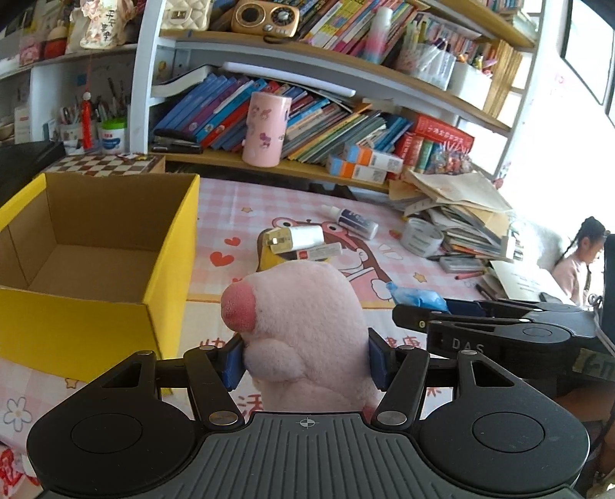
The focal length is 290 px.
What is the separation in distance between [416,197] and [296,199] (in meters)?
0.28

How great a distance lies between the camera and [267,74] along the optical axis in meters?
0.52

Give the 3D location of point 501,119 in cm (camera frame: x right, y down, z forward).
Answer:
(55.9, -42.2, 61.8)

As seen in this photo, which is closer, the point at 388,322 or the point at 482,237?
the point at 388,322

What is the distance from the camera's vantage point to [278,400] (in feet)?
0.37

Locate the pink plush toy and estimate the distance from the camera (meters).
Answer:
(303, 326), 0.111 meters

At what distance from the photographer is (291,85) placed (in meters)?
0.57

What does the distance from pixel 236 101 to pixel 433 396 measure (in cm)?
67.0

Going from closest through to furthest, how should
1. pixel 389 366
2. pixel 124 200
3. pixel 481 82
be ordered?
1. pixel 389 366
2. pixel 124 200
3. pixel 481 82

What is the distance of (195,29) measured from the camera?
1.304 ft

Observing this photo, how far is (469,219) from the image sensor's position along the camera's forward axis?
53.8 centimetres

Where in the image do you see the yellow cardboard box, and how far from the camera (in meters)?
(96,245), 0.322 meters

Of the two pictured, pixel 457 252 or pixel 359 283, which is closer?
pixel 359 283

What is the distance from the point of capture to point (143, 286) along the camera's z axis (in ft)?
0.98

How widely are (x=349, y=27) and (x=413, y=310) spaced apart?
2.118 ft

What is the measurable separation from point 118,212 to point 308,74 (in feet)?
1.81

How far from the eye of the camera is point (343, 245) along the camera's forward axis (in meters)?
0.48

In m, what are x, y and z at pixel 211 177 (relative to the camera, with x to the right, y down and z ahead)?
(-0.236, -0.212, 0.648)

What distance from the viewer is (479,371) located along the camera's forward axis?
81mm
